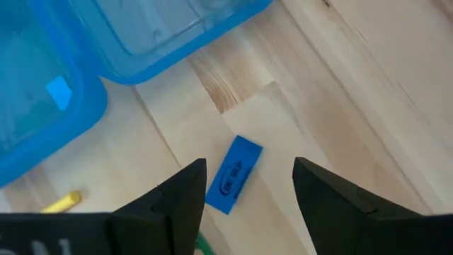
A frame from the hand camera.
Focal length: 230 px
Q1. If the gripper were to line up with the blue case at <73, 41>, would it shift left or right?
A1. Left!

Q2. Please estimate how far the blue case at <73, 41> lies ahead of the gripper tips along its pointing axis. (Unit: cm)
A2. The blue case at <73, 41>: 6.5 cm.

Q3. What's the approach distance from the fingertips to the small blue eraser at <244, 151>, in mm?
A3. The small blue eraser at <244, 151> is 43 mm ahead.

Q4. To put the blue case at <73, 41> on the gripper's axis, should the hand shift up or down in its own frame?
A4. In the gripper's own frame, pointing straight at the blue case at <73, 41> requires the gripper to move up.

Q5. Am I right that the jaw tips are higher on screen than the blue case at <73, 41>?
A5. No.

